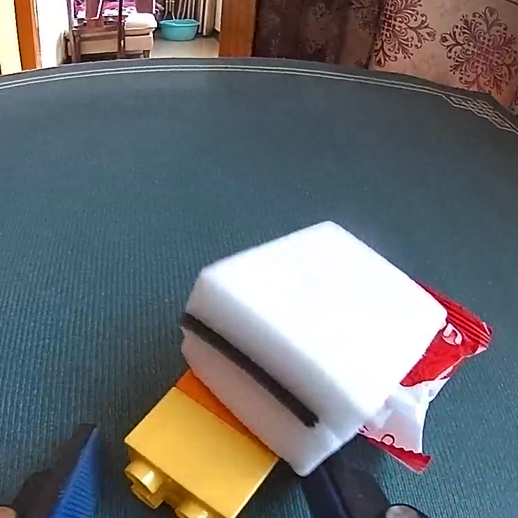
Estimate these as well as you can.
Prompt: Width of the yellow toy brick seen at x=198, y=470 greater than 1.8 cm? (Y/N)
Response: Y

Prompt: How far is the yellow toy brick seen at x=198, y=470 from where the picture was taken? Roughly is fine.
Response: Approx. 10 cm

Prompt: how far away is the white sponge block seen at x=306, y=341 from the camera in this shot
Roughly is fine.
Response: Approx. 8 cm

